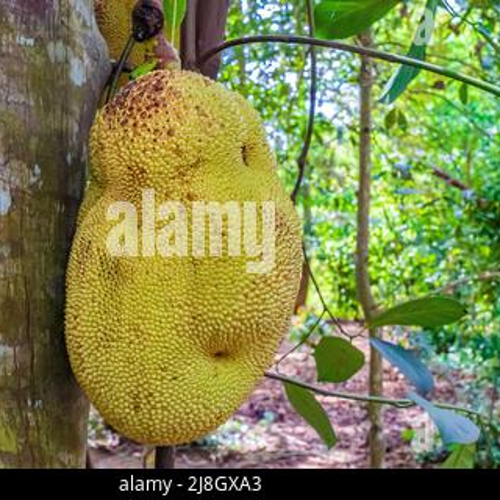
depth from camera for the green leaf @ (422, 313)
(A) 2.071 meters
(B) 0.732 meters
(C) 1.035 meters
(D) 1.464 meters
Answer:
D
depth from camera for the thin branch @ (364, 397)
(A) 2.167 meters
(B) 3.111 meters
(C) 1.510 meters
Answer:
C
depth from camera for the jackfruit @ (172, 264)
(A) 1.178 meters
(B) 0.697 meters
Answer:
A
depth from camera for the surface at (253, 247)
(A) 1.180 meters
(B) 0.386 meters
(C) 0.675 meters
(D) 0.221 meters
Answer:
A
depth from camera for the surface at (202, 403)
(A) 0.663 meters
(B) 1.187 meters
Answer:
B
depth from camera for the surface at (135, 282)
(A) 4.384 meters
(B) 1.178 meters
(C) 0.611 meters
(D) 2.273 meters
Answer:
B
